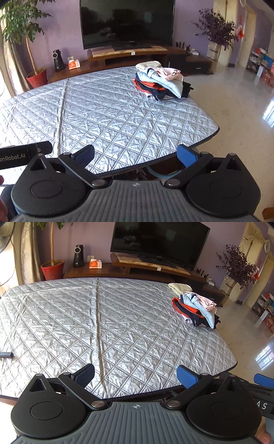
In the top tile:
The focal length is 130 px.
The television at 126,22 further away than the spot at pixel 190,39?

nope

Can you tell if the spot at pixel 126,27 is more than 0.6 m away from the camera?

yep

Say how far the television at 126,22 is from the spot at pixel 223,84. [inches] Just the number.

59.5

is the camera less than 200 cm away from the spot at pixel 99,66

yep

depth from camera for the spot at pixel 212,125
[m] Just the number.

0.404

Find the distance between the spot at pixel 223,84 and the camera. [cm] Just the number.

148.6

